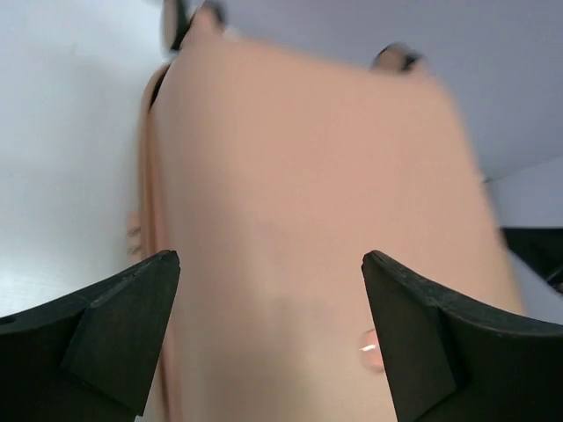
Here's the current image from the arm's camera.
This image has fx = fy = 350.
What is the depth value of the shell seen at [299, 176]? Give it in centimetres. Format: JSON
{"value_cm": 25.2}

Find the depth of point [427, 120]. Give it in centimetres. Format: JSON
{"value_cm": 35.9}

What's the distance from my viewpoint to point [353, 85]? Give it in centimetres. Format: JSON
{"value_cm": 31.5}

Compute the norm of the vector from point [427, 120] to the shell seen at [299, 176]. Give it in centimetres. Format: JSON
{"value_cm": 19.0}

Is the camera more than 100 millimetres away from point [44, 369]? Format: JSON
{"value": false}

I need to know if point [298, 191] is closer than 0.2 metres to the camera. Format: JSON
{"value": false}

